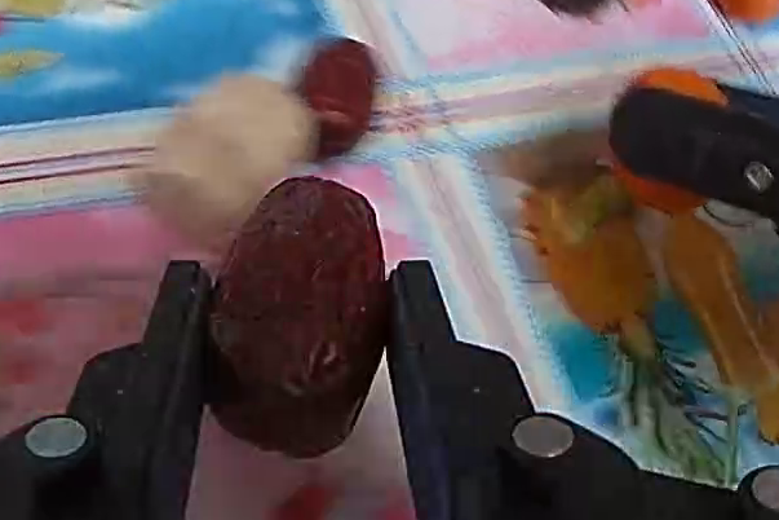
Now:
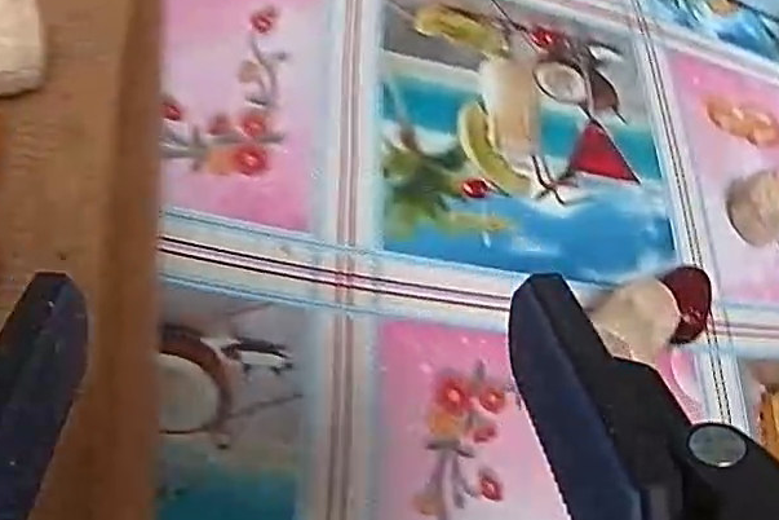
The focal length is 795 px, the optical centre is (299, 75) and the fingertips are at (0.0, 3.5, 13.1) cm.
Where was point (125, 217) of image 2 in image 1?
out of view
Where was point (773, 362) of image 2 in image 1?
[534, 145]
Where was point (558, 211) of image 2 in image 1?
[121, 19]
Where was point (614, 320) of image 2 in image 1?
[174, 154]
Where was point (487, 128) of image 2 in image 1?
out of view
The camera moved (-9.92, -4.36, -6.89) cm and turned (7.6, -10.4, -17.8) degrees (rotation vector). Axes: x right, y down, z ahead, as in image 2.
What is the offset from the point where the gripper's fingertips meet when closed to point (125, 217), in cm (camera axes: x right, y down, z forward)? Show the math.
Match in image 1: out of view, so can't triangulate
Depth by eye ≈ 19.9 cm
Right of the camera ≈ -4.5 cm
Down from the camera ≈ 3.7 cm
From the fingertips = (right, down, depth) - fingertips = (-4.5, 3.7, 19.9) - (0.0, 3.5, 13.1) = (-4.5, 0.2, 6.8) cm
Between the fingers? no
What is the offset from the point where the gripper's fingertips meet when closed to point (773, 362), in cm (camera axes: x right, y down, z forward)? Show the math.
Match in image 1: (534, 145)
Lens distortion: too large to triangulate
Depth by eye ≈ 25.4 cm
Right of the camera ≈ 18.4 cm
Down from the camera ≈ 11.1 cm
From the fingertips = (right, down, depth) - fingertips = (18.4, 11.1, 25.4) - (0.0, 3.5, 13.1) = (18.4, 7.6, 12.3) cm
Between the fingers? no
